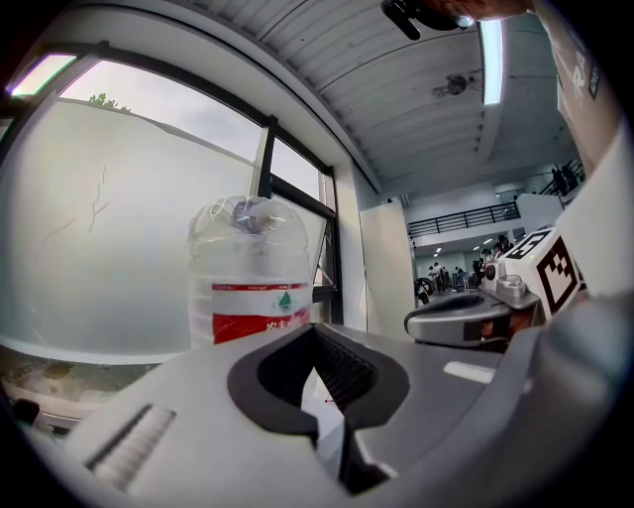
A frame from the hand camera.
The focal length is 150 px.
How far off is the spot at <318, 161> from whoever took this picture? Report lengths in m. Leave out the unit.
1.657
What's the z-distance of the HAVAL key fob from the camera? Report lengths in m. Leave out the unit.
not visible
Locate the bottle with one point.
<250, 283>
